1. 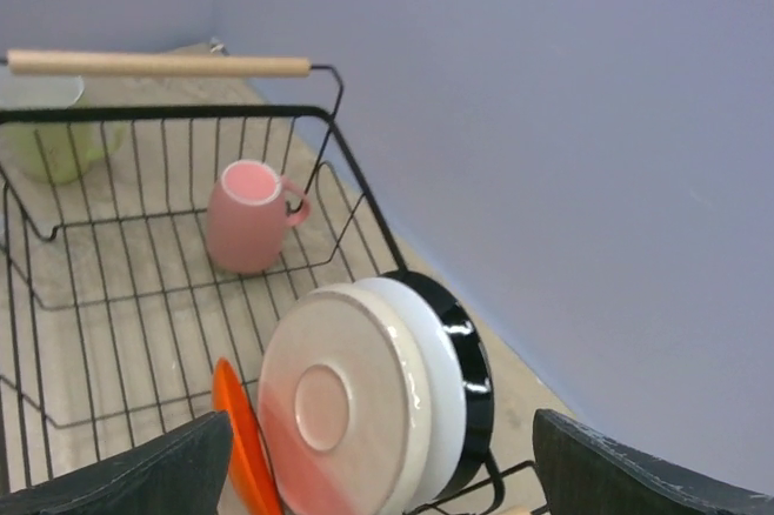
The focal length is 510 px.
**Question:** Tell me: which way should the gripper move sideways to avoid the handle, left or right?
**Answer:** right

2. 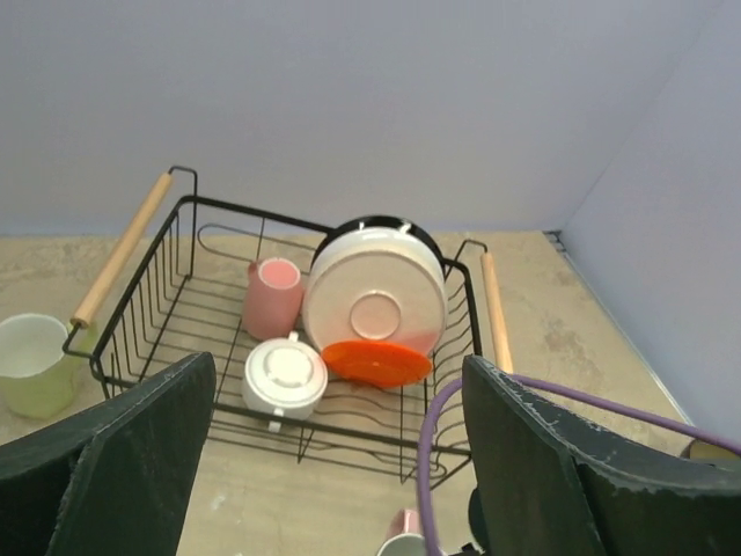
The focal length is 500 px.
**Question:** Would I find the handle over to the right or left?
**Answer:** left

